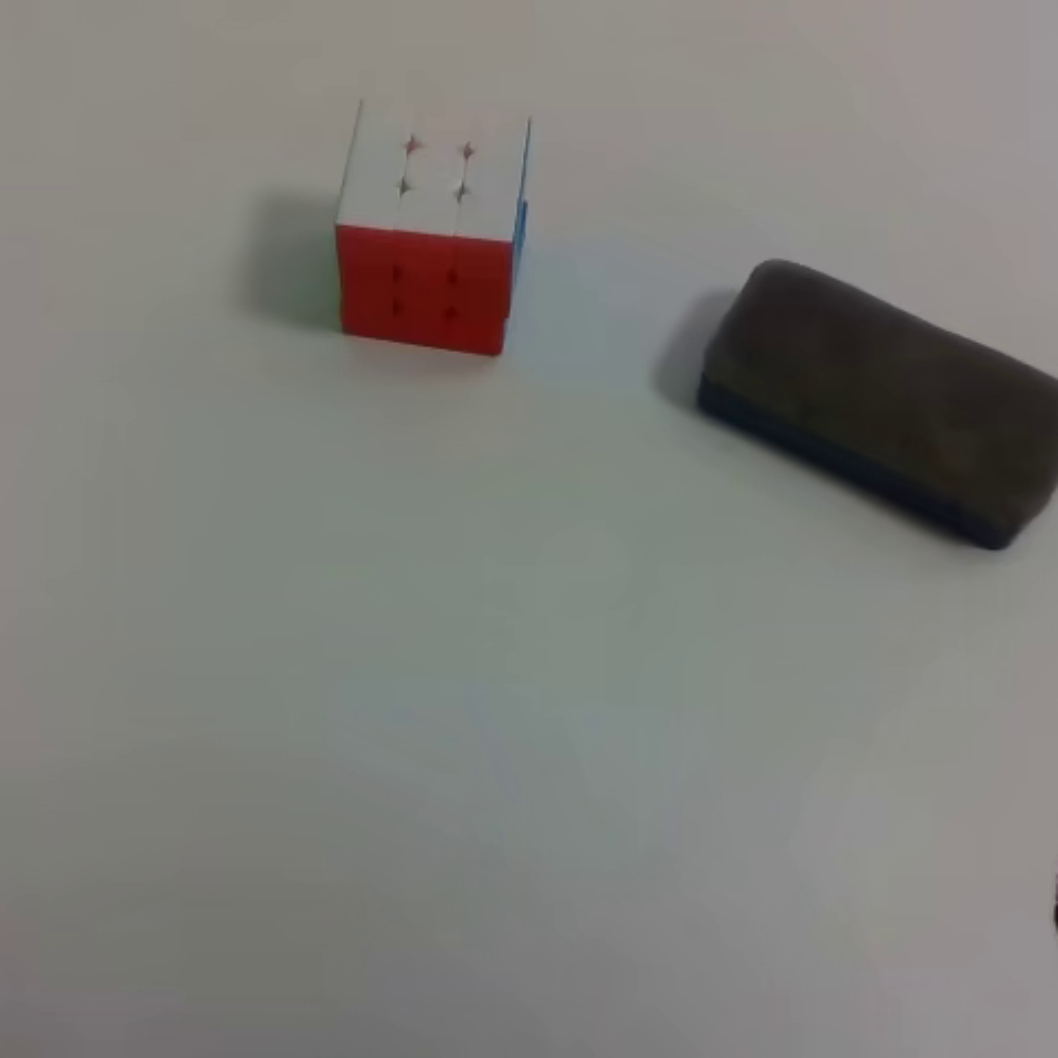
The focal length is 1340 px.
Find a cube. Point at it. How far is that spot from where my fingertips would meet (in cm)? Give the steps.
Where the fingertips would meet: pixel (511, 845), depth: about 12.0 cm
Cube: pixel (431, 215), depth: about 41.4 cm
Forward = object depth - fingertip depth = 41.4 - 12.0 = 29.4 cm
Right of the fingertips: about -1.6 cm
Down from the fingertips: about -12.5 cm
Total distance = sqrt(forward^2 + right^2 + down^2) = sqrt(29.4^2 + (-1.6)^2 + (-12.5)^2) = 32.0 cm
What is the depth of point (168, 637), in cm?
39.8
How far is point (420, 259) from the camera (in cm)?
41.9
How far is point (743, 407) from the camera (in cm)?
43.0
